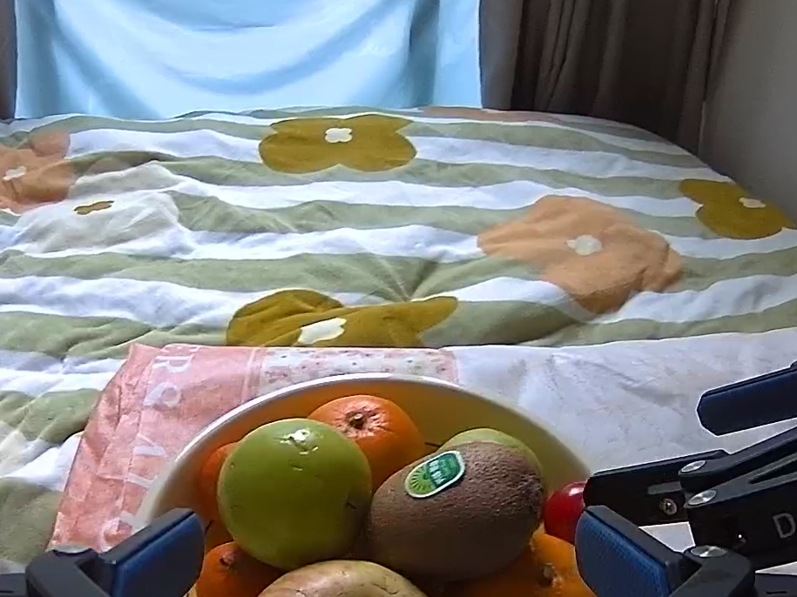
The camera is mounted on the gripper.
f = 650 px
the kiwi at (456, 513) aperture needed = 4.2 centimetres.
the pale pink cloth observed depth = 32.8 centimetres.
3D dist the pale pink cloth at (166, 395) to the green apple at (293, 486) = 14.8 centimetres.
the kiwi at (456, 513) len = 6.1 centimetres.
required jaw opening for the green apple at (293, 486) = 5.1 centimetres.
